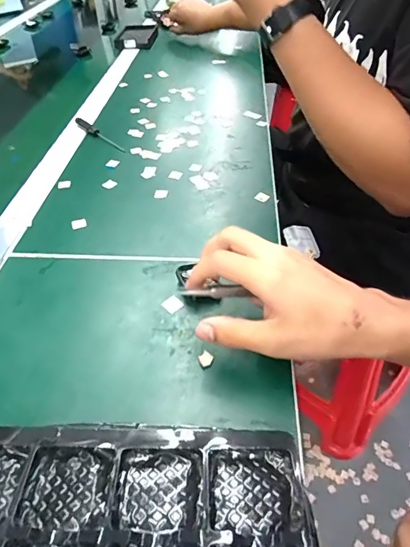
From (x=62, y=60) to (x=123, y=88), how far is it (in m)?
1.148

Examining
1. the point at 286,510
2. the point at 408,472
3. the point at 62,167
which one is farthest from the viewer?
the point at 408,472

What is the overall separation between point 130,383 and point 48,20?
1.363 meters

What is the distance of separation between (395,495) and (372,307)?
2.682 ft

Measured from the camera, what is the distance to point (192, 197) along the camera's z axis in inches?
20.48

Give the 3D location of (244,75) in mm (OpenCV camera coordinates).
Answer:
(87, -437, 866)

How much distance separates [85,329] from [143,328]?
0.167 feet

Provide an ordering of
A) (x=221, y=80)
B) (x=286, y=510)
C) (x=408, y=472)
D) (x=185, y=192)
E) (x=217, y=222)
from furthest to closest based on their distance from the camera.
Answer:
(x=408, y=472) > (x=221, y=80) > (x=185, y=192) > (x=217, y=222) > (x=286, y=510)

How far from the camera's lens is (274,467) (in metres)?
0.273

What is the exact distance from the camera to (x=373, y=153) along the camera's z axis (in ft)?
1.386

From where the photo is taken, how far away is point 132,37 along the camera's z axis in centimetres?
96.2

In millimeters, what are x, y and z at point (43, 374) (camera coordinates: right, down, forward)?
(-129, 78, 334)

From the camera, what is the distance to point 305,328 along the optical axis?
0.975 ft

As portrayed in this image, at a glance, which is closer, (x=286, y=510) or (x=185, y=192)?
(x=286, y=510)

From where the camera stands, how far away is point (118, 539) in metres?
0.245

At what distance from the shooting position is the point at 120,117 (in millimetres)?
689

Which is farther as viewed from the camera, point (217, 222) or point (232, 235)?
point (217, 222)

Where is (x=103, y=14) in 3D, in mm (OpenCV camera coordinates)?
(-505, -1289, 1936)

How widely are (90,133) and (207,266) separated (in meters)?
0.432

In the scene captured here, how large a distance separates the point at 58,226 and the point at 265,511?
1.202 feet

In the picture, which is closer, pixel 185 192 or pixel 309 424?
pixel 185 192

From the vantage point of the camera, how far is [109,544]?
0.799 feet

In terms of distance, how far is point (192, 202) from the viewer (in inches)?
20.21
